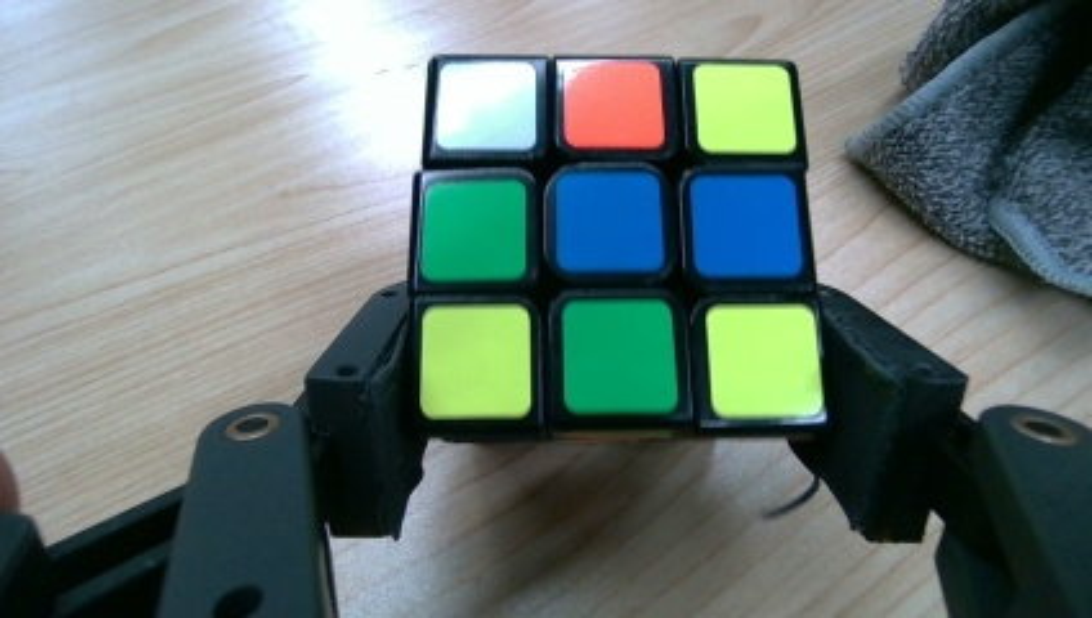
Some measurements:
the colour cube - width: 61 millimetres
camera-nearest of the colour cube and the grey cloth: The colour cube
